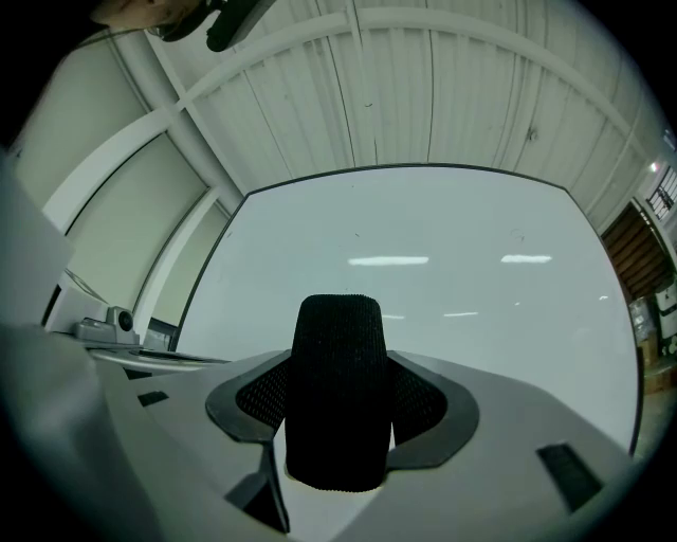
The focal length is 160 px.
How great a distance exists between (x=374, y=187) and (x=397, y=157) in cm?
133.1

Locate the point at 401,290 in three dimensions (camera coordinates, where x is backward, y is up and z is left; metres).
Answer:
(-0.225, -0.030, -0.090)

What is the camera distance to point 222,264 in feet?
1.168

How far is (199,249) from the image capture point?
129.2 cm

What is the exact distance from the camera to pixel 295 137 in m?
1.165

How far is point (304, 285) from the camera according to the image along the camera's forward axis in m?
0.266

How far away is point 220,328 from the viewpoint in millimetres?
260

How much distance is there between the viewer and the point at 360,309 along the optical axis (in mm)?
100

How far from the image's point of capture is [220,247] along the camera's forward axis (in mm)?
397

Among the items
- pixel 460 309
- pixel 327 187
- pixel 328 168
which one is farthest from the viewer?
pixel 328 168

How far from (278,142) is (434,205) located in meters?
1.587

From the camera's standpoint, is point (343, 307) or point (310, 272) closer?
point (343, 307)

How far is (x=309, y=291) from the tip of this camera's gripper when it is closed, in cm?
15.8

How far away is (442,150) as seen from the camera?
1124 mm

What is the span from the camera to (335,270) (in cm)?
26.7

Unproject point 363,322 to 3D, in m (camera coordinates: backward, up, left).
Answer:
(-0.096, -0.032, -0.014)

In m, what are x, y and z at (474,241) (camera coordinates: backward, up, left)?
(-0.235, 0.051, -0.241)

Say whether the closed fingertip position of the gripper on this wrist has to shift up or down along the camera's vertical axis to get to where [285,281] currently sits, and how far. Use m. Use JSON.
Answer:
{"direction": "up", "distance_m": 0.034}

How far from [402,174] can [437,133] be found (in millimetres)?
1320

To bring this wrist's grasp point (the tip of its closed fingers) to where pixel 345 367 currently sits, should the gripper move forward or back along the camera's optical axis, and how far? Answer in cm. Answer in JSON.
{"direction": "back", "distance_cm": 2.4}

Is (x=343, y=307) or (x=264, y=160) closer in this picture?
(x=343, y=307)

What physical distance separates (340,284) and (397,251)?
11.0 centimetres

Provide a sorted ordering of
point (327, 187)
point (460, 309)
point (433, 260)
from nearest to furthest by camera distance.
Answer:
point (460, 309) → point (433, 260) → point (327, 187)

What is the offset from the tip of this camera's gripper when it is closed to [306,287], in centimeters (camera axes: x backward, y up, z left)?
(-15.7, 2.4, 5.0)

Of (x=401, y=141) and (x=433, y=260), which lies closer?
(x=433, y=260)

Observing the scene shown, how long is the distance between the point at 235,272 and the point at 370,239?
304 millimetres

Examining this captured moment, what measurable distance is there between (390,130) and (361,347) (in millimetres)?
1648
